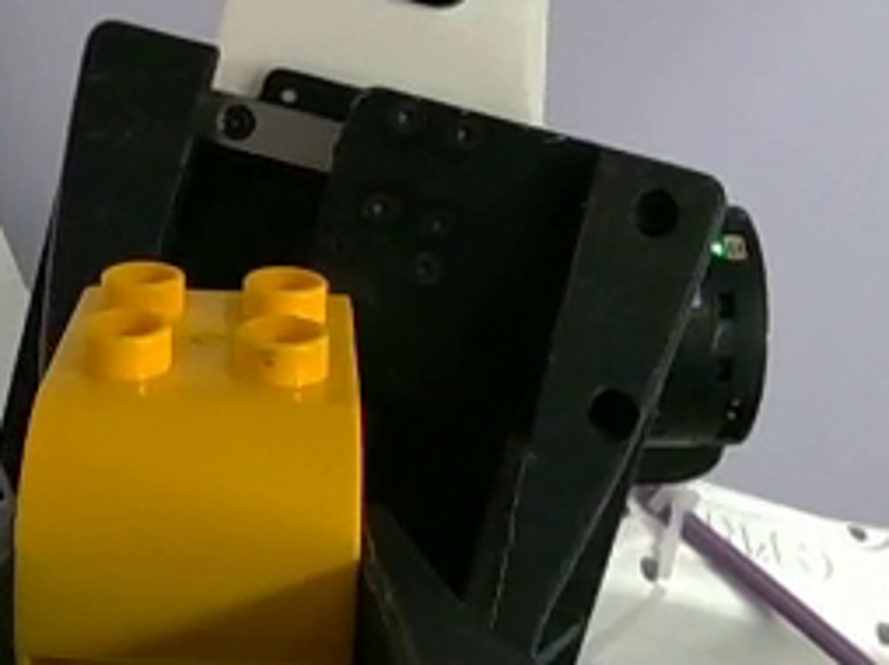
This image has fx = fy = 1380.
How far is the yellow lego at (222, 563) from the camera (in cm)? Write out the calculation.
Actual span ~ 3.1 cm
Edge pixels: (20, 554), (355, 570)
Span in the image = sqrt((355 - 20)**2 + (570 - 554)**2) = 335 px
Depth = focal length * actual span / span in the image = 1380 * 3.1 / 335 = 12.8 cm
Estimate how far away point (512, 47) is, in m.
0.240
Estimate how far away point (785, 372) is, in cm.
75.1
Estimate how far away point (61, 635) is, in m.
0.128
